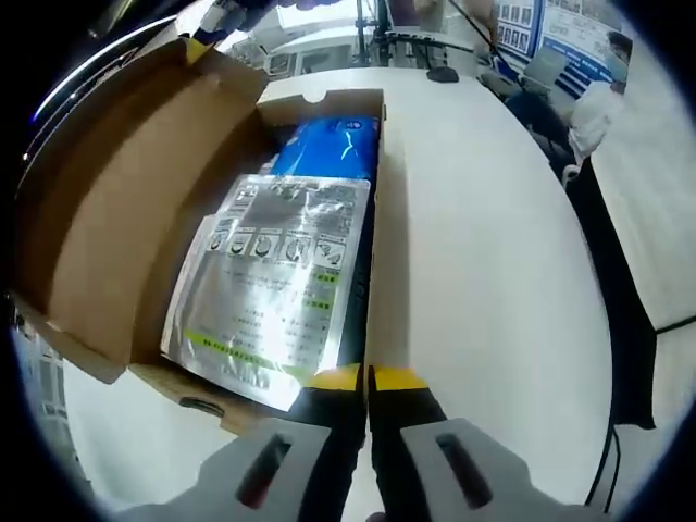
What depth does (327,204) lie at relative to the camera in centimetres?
15.2

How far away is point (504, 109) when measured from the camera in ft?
1.136

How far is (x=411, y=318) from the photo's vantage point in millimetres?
176

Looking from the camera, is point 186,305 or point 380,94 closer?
point 186,305

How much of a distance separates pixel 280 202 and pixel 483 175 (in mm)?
240

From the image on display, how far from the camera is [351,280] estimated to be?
5.02 inches

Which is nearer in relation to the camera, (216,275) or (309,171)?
(216,275)

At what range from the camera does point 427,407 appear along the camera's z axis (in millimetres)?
70

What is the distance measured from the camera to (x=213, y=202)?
6.65 inches

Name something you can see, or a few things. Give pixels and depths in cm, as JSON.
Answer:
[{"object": "white table", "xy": [479, 272], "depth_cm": 18.9}, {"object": "blue packet", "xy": [332, 147], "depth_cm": 18.5}, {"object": "silver foil pouch", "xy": [272, 288], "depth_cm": 12.6}]

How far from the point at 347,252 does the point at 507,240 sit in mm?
172

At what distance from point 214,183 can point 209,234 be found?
2.31 inches

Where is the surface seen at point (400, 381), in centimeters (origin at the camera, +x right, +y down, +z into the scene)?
(1.7, 5.1, 9.0)

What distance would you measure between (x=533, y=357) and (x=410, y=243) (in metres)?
0.159

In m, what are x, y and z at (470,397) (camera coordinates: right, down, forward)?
(0.085, 0.104, 0.142)

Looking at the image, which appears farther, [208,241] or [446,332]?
[446,332]

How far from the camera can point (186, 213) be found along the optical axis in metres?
0.139

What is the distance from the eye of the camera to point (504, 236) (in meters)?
0.203
